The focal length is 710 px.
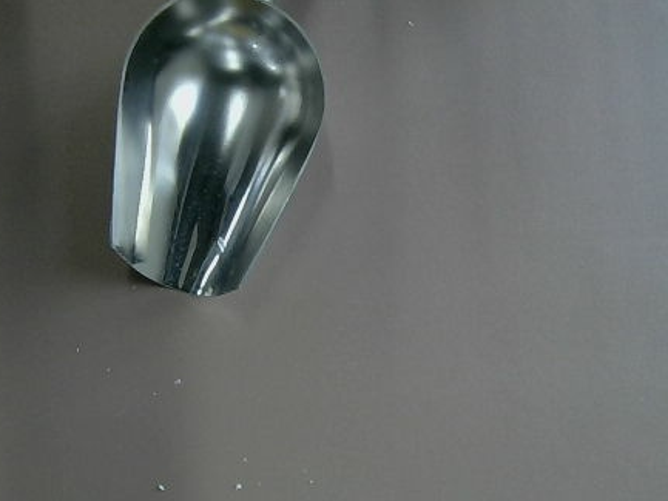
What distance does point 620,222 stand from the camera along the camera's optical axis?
1.270 feet

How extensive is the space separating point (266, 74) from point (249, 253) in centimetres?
8.9

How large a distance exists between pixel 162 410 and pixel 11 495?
88 mm

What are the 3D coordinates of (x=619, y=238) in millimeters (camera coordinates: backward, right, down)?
(-386, 157, -7)

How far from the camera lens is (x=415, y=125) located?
39.0 cm

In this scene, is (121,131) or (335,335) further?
(335,335)

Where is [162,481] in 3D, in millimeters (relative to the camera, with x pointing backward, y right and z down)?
(-372, -89, 121)

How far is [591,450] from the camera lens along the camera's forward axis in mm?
376

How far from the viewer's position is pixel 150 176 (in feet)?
1.175

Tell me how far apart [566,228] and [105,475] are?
0.278 m

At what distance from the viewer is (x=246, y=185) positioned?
14.21 inches

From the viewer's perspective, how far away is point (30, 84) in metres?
0.389

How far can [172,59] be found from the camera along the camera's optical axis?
1.160ft

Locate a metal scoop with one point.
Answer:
[218, 154]

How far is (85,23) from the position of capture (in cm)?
39.3

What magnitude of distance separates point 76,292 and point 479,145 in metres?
0.228

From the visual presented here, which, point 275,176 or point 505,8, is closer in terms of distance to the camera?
point 275,176
